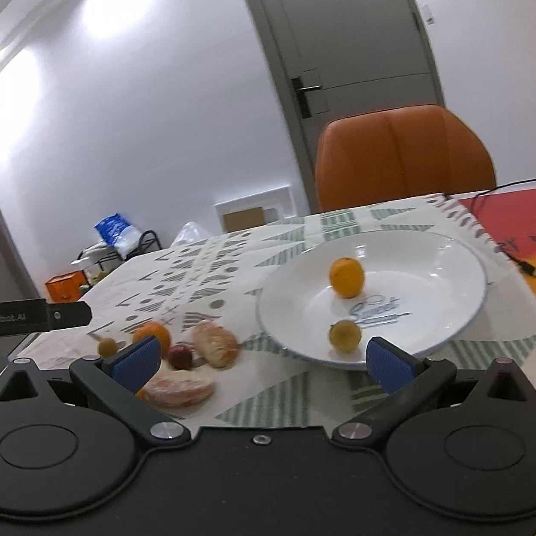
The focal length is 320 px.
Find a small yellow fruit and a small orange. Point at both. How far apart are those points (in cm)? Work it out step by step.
Small yellow fruit: pixel (344, 337), depth ≈ 23.6 cm
Small orange: pixel (346, 275), depth ≈ 29.9 cm
Difference in the image plane ≈ 4.9 cm
Depth difference = 29.9 − 23.6 = 6.3 cm
Straight-line distance = √(difference in the image plane² + depth difference²) = √(4.9² + 6.3²) = 8.0 cm
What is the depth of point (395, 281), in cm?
30.5
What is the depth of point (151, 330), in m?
0.313
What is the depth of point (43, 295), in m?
2.391
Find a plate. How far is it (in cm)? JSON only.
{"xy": [425, 283], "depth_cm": 28.1}
